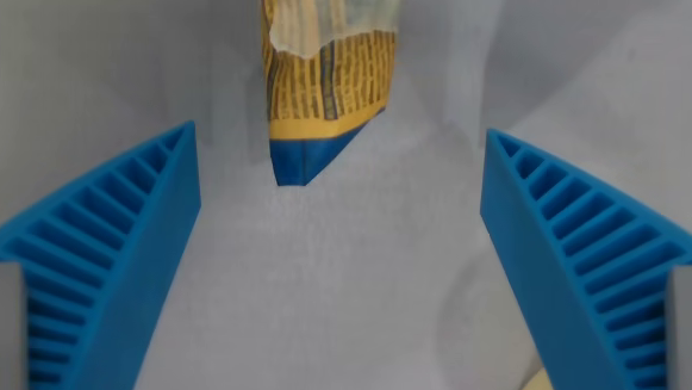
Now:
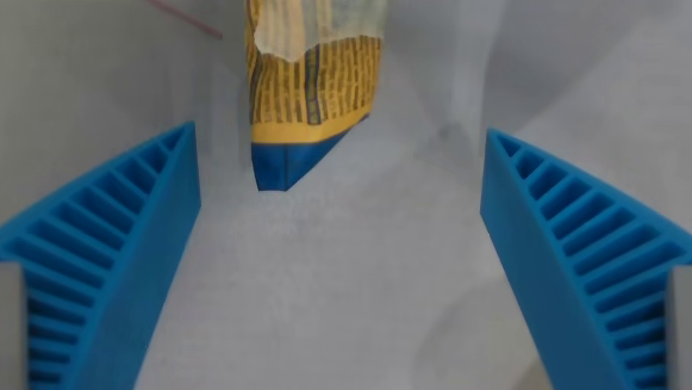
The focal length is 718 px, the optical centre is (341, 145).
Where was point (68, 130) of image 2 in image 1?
[88, 71]
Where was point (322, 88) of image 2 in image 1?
moved
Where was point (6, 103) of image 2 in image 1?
[25, 43]
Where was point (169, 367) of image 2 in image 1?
[192, 317]
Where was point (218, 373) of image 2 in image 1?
[241, 323]
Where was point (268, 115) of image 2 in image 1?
moved
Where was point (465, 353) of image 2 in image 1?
[491, 302]
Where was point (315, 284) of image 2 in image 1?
[338, 231]
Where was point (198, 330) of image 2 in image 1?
[221, 279]
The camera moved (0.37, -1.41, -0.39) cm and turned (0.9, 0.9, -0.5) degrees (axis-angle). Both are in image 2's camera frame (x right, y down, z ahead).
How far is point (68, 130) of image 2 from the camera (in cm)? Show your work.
In image 1: (88, 71)
Lens distortion: small
Without the rotation = (88, 71) rotated by (-0.9, -0.9, 0.5) degrees = (76, 80)
Disparity in y = 80 − 130 = -50 px
Pixels from centre = 80 − 145 = -65 px
Depth = (focal length × move down − pixels from centre × move ahead) / disparity = (718 × (-1.41) − (-65) × (-0.39)) / (-50) = (-1012.38 − 25.35) / (-50) = -1037.73 / (-50) = 20.8 cm
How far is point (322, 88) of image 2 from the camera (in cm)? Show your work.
In image 1: it moved, so can't triangulate
Depth by eye ≈ 15.2 cm
